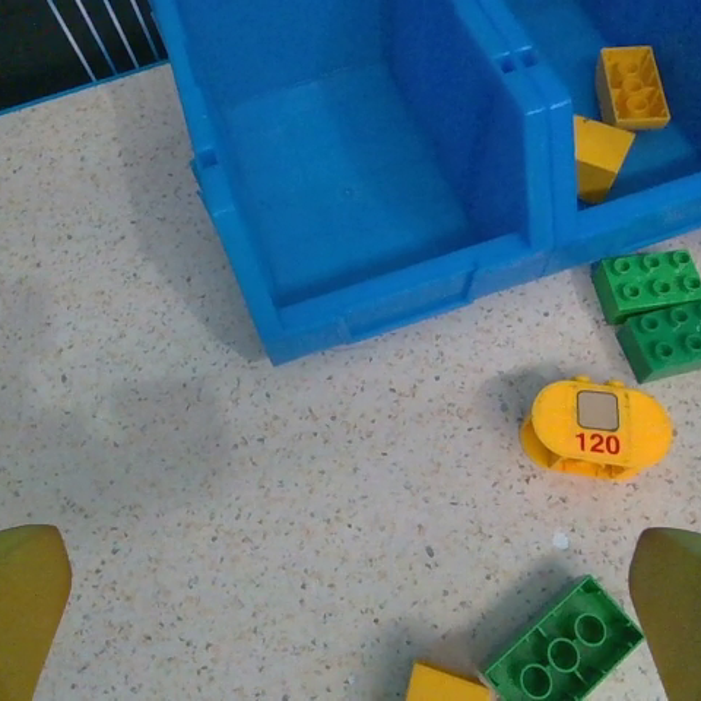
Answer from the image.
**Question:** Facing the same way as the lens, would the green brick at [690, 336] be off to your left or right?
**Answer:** right

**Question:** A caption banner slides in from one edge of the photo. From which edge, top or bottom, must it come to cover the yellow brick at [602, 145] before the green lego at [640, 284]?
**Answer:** top

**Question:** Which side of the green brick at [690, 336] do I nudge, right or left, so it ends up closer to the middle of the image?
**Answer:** right

